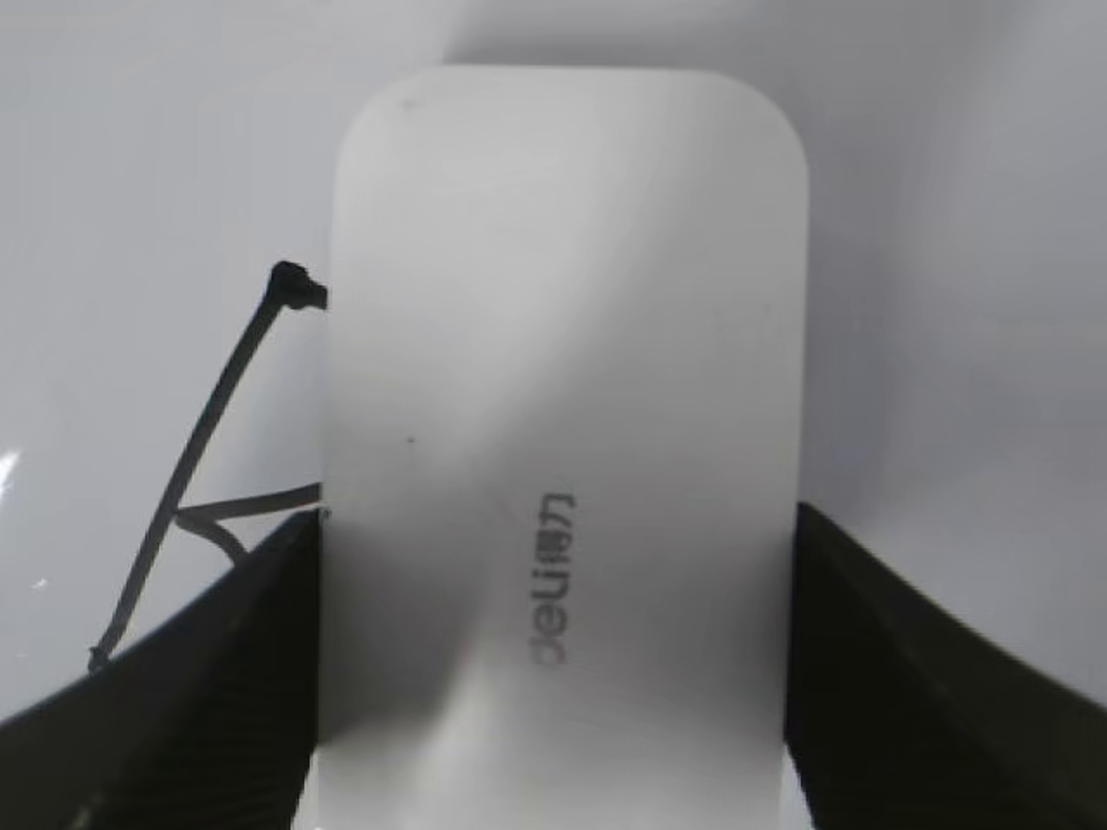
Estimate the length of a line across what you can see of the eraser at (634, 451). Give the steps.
Actual span ≈ 5.9 cm
Edges: (331, 445), (798, 455)
Span in the image = √((798 - 331)² + (455 - 445)²) = 467 px
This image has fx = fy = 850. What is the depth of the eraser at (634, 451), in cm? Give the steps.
Distance from the camera = focal length × actual span / span in the image = 850 × 5.9 / 467 = 10.7 cm
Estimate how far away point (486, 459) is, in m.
0.107
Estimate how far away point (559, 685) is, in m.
0.108
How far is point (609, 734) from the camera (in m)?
0.108
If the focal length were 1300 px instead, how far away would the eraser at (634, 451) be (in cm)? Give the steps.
Distance from the camera = focal length × actual span / span in the image = 1300 × 5.9 / 467 = 16.4 cm
